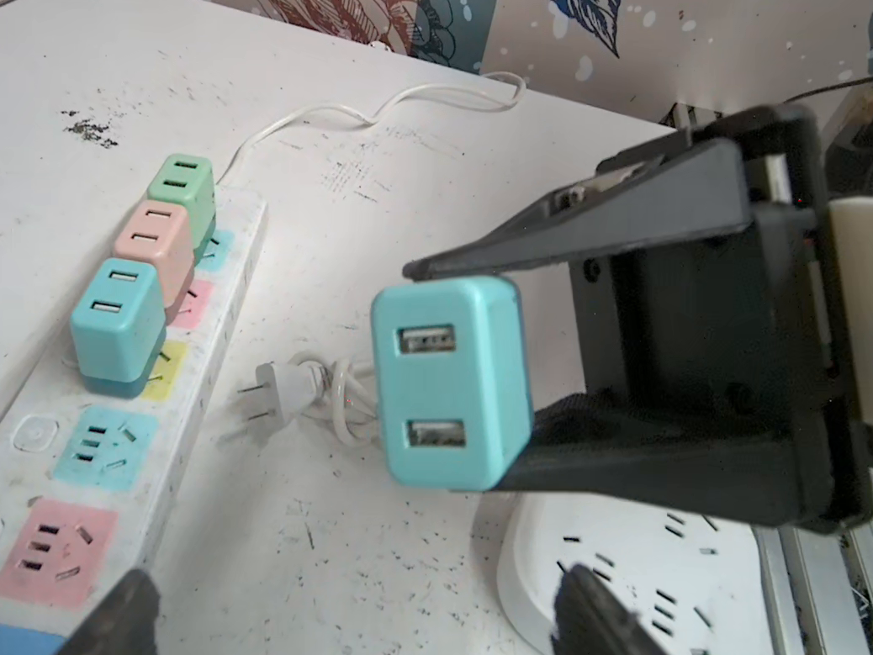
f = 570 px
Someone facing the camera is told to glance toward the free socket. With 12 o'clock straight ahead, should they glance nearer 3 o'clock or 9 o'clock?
3 o'clock.

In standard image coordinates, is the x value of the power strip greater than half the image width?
No.

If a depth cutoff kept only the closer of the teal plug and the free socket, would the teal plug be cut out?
No.

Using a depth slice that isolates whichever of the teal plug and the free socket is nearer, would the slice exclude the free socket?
Yes.

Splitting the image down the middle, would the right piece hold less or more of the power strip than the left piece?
Less.

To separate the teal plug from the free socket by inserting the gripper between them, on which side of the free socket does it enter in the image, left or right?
Right.

